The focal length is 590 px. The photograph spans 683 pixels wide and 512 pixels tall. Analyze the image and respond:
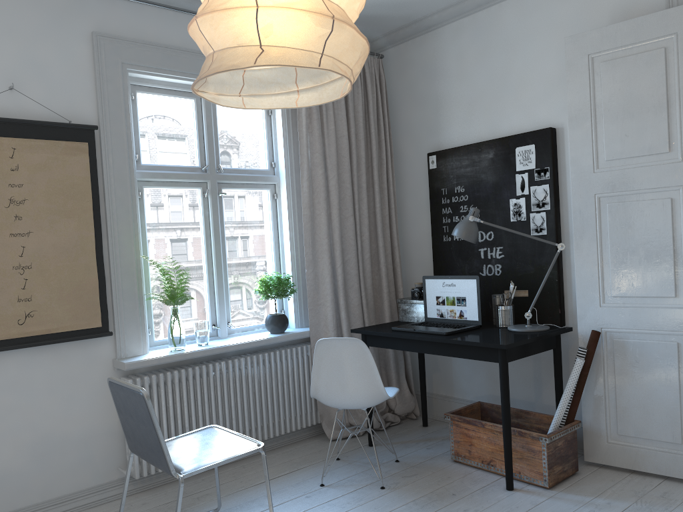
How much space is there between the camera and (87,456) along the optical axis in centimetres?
316

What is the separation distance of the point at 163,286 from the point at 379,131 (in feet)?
6.18

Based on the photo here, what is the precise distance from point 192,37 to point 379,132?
3.30 meters

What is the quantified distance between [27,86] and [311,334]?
7.04ft

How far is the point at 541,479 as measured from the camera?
9.87 feet

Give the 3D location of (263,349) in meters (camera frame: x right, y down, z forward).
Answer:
(-0.51, 0.54, 3.89)

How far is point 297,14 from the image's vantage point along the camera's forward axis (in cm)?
96

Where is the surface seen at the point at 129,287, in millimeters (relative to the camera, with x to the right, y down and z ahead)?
(-1184, 116, 3296)

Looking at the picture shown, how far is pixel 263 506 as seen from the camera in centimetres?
300

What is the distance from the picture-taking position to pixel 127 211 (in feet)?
10.8

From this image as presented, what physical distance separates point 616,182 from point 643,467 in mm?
1494

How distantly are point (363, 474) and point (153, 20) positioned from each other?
9.43 ft

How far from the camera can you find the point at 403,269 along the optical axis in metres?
4.48

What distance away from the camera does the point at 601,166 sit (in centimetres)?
313

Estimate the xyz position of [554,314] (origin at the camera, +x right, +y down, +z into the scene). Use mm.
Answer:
(1256, 280, 3487)

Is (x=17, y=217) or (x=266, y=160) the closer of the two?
(x=17, y=217)

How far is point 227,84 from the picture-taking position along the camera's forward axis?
1211 millimetres

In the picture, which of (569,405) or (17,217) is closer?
(17,217)

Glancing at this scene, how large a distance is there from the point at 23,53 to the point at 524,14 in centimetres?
281

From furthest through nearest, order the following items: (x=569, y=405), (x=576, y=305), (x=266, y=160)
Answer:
(x=266, y=160), (x=576, y=305), (x=569, y=405)

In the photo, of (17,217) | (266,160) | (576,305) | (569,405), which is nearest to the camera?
(17,217)

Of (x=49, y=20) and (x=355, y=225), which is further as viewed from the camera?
(x=355, y=225)

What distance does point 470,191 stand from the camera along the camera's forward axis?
3885 mm
